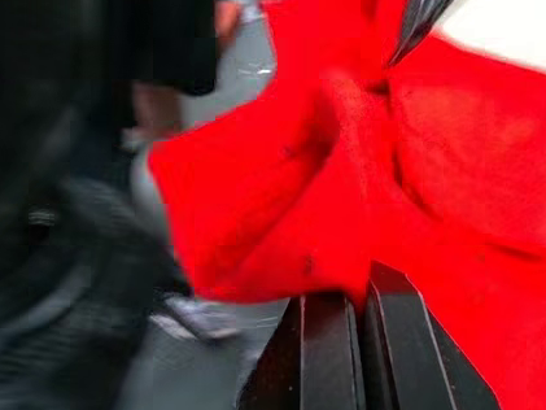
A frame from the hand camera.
Query: Depth to point (422, 327), please. Measure in centimeters.
Result: 6.8 cm
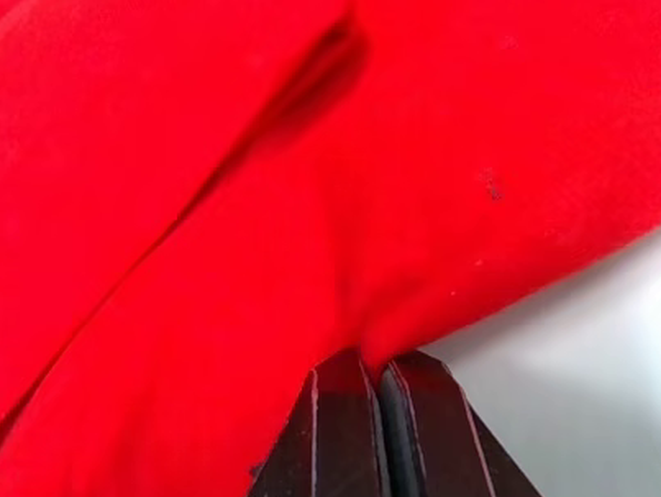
Query: Depth to point (261, 33), please. Measure in centimeters.
Result: 10.2 cm
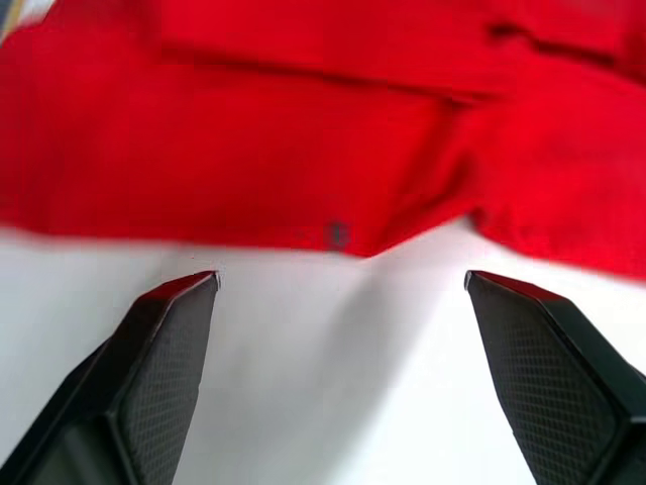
Query: Depth to point (385, 228), please. Measure in centimeters.
Result: 13.4 cm
